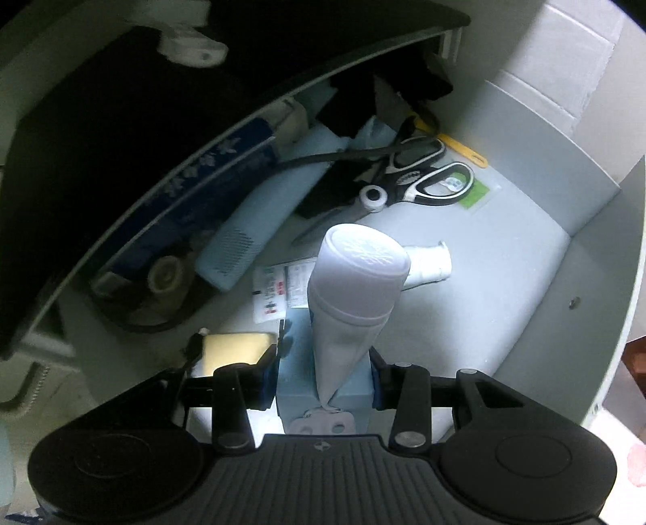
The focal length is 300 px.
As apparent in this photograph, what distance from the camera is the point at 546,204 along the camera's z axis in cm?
22.7

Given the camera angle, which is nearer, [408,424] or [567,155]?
[408,424]

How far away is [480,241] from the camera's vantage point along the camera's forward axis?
22.9 cm

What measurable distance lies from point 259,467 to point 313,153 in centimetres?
21.7

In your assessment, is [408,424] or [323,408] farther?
[323,408]

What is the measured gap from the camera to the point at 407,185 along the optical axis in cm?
23.8

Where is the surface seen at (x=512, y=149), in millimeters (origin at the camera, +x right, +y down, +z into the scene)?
(173, -121, 220)

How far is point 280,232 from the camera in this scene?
25.0 cm

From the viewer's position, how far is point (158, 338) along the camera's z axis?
0.226m

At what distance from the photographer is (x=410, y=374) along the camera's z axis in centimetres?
9.4

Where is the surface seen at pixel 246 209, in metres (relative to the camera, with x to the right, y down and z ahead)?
(-0.058, -0.052, 0.213)

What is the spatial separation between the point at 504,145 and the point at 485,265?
0.119m

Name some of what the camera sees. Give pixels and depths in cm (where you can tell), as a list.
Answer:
- white tube (355,283): 8.7 cm
- light blue case (259,226): 21.6 cm
- pale blue box (297,364): 11.8 cm
- open drawer (505,283): 21.4 cm
- printed label (275,295): 23.0 cm
- long dark blue box (194,190)

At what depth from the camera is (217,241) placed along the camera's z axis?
0.210 m

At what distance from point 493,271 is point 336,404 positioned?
18.3 centimetres

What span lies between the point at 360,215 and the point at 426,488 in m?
0.217

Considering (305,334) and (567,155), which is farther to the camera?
(567,155)

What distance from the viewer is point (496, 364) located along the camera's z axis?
7.58 inches
